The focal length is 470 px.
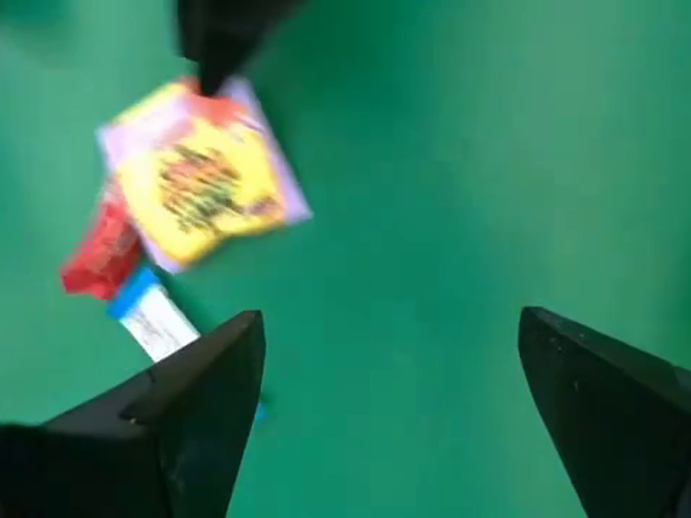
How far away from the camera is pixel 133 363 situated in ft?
0.85

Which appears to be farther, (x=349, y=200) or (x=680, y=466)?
(x=349, y=200)

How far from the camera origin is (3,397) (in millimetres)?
278

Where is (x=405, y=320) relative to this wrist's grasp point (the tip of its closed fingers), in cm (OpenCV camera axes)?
(1.8, 1.1, 11.7)

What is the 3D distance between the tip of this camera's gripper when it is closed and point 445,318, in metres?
0.12

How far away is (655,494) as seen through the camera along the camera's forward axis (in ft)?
0.22

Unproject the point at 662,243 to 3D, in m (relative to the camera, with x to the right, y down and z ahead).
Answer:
(0.137, -0.007, 0.201)

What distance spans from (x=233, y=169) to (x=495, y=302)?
139 millimetres

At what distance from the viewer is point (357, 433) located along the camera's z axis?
0.771 ft

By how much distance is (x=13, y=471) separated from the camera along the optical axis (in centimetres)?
3.7

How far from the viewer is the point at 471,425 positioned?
0.22 metres

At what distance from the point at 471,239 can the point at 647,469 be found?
15.5 cm

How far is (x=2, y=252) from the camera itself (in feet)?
0.89

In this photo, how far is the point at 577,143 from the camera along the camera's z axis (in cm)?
20.5

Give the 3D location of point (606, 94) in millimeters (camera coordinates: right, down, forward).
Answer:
(113, -71, 201)

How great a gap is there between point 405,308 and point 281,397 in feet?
0.26

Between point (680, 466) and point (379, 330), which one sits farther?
point (379, 330)

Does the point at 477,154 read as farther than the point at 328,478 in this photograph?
No

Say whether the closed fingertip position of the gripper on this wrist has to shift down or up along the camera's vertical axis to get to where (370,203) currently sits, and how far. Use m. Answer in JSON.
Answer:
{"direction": "up", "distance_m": 0.045}

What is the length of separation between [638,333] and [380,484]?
0.14 meters

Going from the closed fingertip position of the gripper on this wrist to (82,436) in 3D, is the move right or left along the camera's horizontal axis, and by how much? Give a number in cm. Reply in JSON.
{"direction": "left", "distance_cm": 4.1}

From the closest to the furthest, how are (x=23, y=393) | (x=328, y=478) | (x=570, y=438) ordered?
(x=570, y=438)
(x=328, y=478)
(x=23, y=393)

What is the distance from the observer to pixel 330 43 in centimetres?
22.4

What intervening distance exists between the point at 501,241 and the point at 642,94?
85mm

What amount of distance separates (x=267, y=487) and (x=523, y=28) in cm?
25.7

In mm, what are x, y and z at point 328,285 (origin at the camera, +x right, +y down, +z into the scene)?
(-8, 13, 232)

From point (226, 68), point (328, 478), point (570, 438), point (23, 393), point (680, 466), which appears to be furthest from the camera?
point (23, 393)
